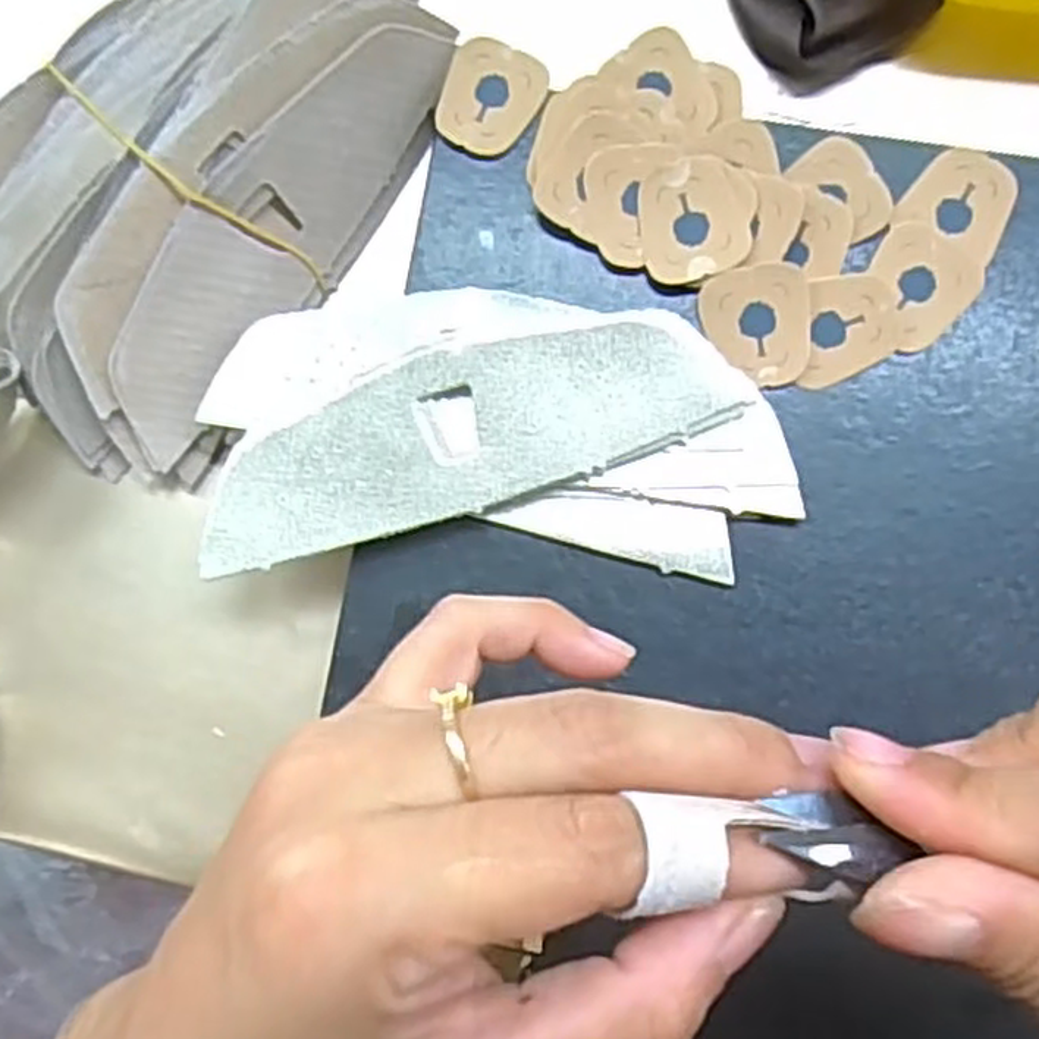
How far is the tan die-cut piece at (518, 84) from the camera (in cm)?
34.2
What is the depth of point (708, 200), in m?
0.324
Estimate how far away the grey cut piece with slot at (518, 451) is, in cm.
32.0
